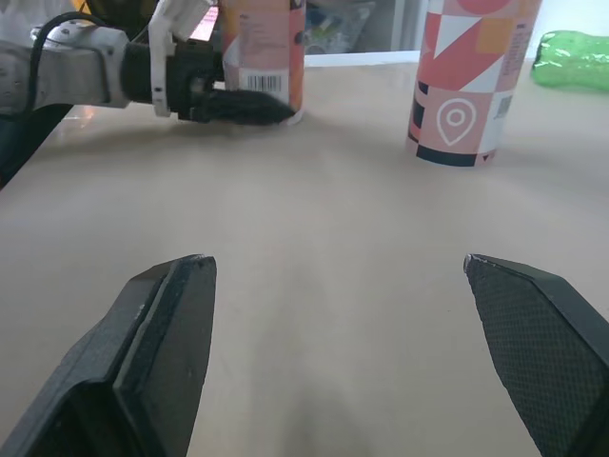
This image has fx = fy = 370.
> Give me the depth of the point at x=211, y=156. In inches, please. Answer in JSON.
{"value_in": 11.0}
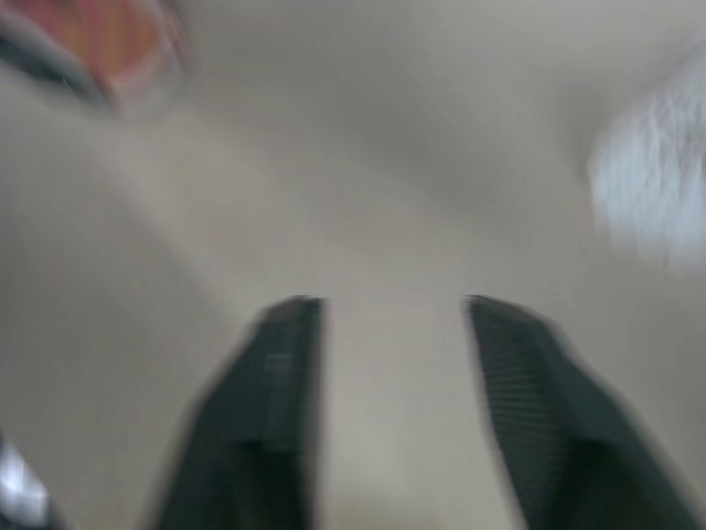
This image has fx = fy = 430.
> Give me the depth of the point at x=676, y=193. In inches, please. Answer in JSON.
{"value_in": 6.1}
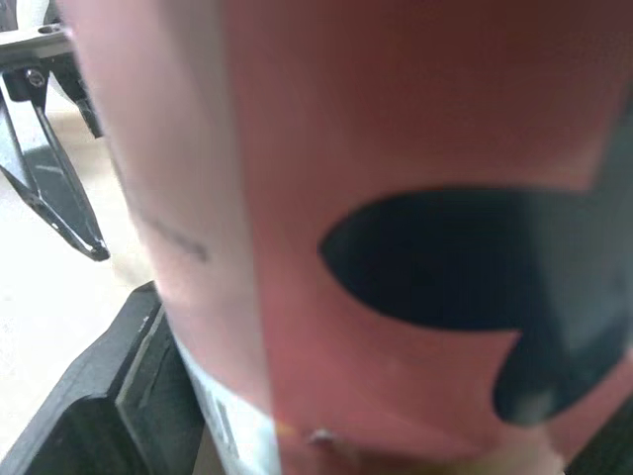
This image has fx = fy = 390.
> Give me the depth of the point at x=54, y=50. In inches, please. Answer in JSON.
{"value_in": 5.1}
